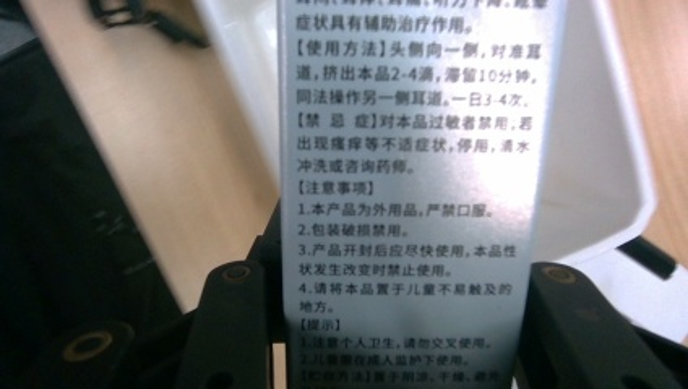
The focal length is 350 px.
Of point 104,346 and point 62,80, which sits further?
point 62,80

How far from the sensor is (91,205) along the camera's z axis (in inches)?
13.03

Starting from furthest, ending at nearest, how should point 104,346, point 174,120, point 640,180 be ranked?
point 174,120 > point 640,180 > point 104,346

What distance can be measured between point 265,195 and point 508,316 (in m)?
0.26

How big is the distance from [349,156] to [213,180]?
260 millimetres

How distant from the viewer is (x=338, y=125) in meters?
0.06

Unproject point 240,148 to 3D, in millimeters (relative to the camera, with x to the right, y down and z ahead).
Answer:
(-85, -38, 294)

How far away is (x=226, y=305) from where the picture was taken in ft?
0.21

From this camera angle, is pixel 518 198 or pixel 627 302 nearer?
pixel 518 198

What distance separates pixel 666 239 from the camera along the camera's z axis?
1.089ft

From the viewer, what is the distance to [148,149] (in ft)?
0.95

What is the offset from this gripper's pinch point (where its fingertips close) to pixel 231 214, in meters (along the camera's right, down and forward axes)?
(-0.105, 0.011, 0.189)

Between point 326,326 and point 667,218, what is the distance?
0.40 metres

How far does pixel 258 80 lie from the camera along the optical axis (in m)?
0.28

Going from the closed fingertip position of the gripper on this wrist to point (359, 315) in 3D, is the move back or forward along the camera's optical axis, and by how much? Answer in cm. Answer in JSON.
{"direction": "back", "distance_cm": 4.6}

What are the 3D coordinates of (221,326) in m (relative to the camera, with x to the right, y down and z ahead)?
(-0.020, 0.022, 0.059)

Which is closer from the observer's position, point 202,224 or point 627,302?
point 202,224

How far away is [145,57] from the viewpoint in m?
0.28

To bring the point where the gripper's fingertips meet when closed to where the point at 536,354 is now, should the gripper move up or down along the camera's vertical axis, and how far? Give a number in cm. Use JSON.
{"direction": "down", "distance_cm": 2.3}

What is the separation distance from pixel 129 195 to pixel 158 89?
3.59 inches

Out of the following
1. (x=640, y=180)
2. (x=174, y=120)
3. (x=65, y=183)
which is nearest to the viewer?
(x=640, y=180)

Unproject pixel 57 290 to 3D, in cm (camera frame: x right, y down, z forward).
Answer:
(-26.8, 9.1, 32.8)

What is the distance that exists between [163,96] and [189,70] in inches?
1.18

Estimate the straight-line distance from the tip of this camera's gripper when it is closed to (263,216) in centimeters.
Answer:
20.7

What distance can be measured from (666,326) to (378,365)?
1.396ft

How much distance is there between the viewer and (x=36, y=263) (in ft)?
1.05

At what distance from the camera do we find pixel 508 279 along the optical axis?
0.214ft
